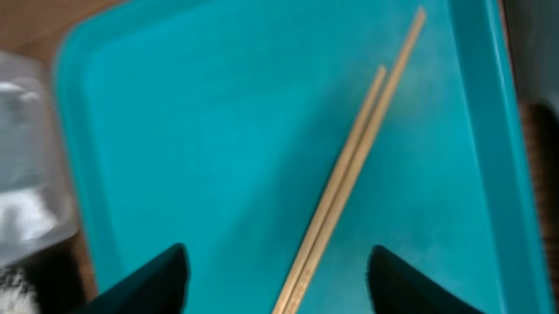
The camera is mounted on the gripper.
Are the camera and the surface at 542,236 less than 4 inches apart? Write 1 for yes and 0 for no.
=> 0
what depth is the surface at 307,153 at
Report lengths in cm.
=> 18.8
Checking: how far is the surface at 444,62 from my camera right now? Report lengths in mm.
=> 162
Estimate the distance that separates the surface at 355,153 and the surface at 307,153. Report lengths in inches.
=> 1.2
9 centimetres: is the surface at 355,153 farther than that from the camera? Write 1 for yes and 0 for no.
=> 1
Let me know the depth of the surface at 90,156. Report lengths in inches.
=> 9.5
